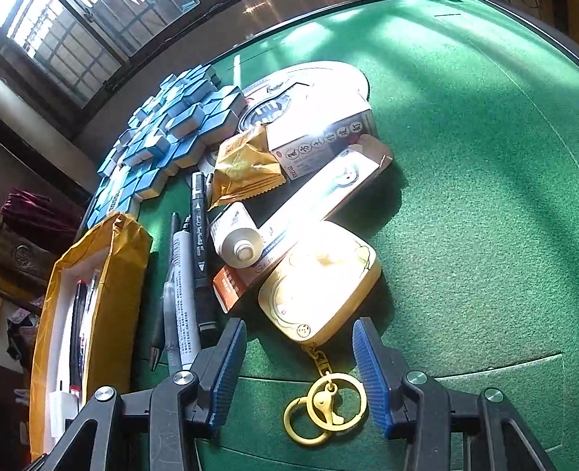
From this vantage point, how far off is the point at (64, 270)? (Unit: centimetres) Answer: 30.8
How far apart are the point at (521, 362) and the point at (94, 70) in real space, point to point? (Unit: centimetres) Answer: 221.7
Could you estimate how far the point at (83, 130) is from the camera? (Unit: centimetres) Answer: 138.9
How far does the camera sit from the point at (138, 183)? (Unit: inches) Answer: 12.7
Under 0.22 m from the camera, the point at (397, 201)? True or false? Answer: True.
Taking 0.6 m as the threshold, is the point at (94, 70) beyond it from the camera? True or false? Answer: True.
